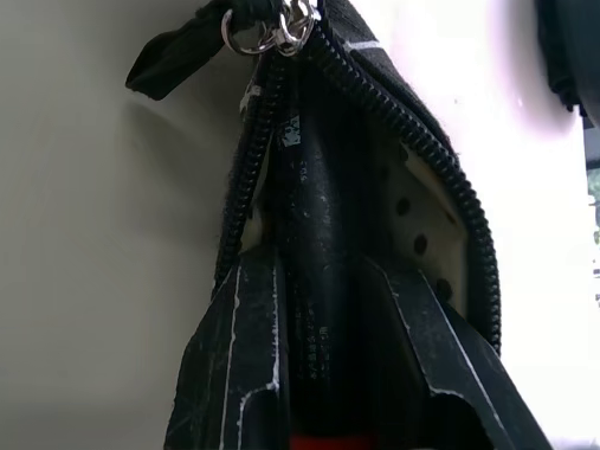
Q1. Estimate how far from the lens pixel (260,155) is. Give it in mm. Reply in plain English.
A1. It's 94mm away.

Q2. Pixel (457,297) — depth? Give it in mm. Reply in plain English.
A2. It's about 87mm away.

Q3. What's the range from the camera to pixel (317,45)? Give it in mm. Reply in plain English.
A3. 85mm, roughly.

